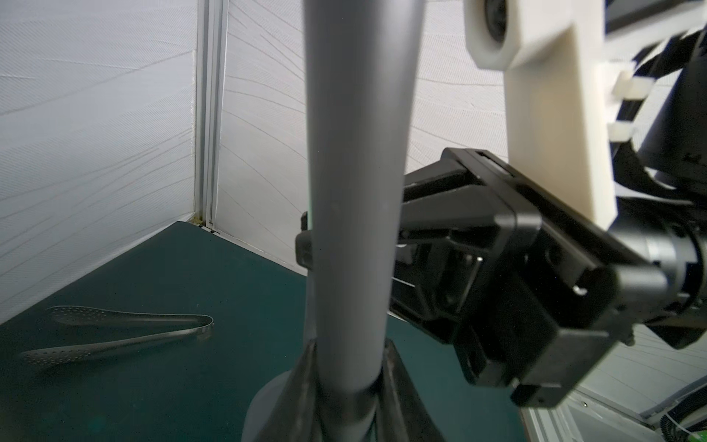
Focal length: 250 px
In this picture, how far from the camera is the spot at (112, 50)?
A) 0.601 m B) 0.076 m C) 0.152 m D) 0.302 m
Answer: D)
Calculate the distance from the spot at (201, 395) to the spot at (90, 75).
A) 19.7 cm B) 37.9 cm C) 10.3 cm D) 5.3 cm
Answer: B)
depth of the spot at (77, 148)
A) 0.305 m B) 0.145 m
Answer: A)
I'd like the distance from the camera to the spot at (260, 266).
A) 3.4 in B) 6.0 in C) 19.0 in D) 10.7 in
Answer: C)
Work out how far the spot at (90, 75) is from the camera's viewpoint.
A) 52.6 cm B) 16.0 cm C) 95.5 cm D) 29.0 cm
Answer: D)
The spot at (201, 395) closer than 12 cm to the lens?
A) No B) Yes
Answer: A)
